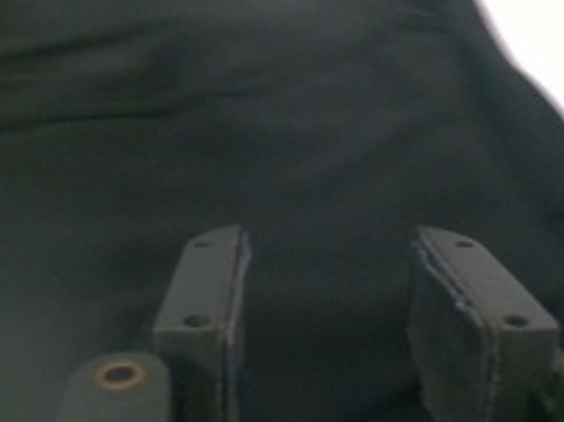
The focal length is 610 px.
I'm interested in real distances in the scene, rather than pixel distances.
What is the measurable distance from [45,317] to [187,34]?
123mm

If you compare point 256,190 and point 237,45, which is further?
point 237,45

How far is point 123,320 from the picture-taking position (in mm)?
147

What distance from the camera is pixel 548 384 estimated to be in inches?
2.69

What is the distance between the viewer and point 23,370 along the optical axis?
132 mm

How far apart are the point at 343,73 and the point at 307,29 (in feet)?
0.09

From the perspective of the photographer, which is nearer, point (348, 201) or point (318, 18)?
point (348, 201)

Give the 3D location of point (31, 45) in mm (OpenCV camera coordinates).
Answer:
(-91, -60, 221)

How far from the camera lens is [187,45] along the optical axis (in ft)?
0.72

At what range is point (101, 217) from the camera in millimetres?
172

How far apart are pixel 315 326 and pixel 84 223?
72mm

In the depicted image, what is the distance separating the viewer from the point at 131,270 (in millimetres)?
160

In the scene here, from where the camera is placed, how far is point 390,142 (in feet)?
0.62

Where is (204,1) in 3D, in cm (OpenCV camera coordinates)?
(-3.0, -8.1, 23.6)

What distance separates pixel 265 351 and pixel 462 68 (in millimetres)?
125

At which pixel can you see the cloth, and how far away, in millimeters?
[243,84], 207 millimeters

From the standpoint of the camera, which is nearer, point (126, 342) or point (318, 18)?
point (126, 342)

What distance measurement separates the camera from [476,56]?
0.21 m
